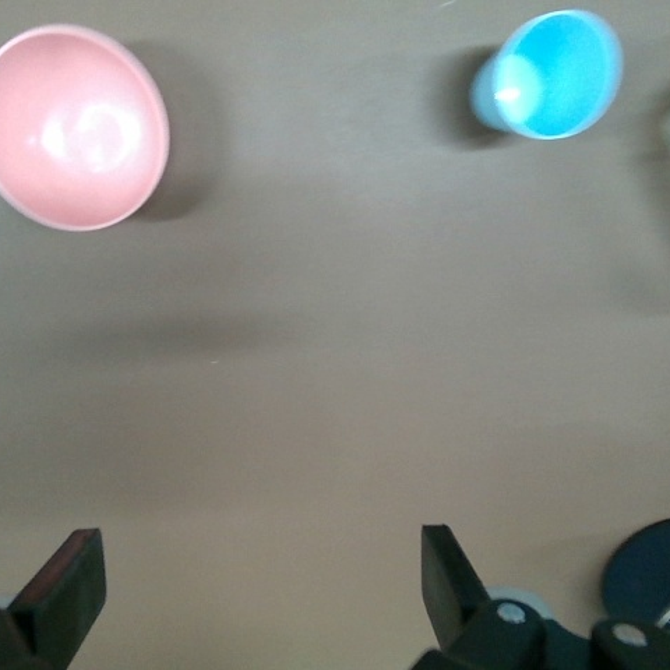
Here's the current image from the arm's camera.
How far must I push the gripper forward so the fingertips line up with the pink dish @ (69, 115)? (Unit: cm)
about 27.8 centimeters
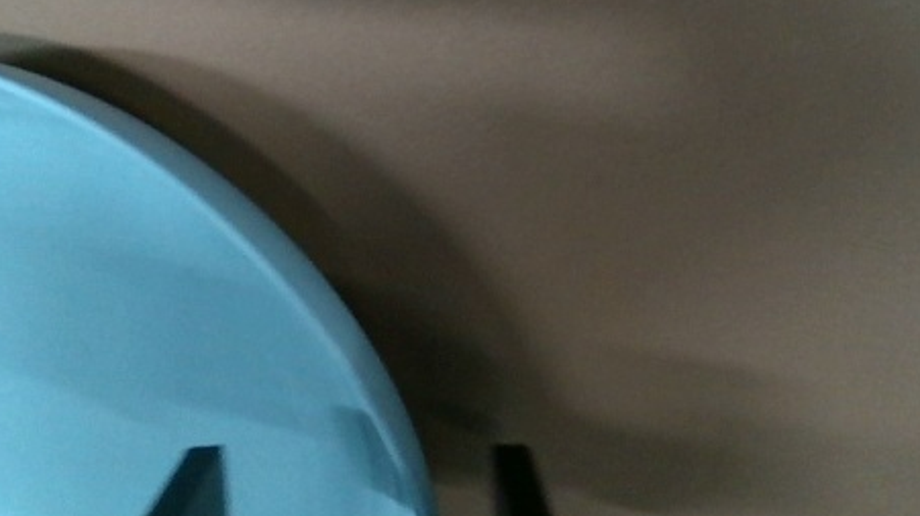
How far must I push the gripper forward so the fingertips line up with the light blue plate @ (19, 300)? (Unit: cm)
about 3.6 centimeters
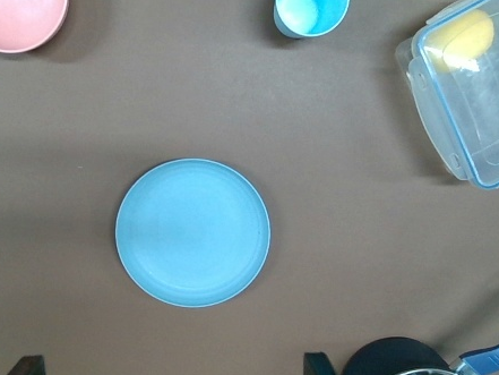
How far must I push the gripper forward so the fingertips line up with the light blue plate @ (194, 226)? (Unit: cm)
about 42.3 centimeters
